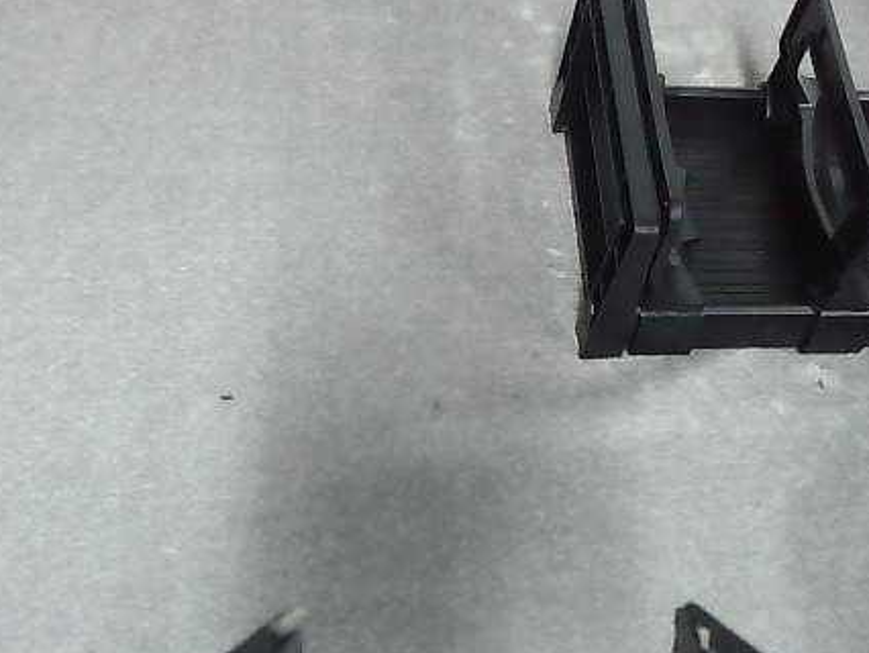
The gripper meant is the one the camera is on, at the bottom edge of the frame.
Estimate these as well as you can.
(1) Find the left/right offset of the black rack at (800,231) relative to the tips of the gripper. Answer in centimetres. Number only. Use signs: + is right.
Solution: +12.2
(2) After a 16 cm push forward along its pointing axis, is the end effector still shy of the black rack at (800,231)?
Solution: Yes.
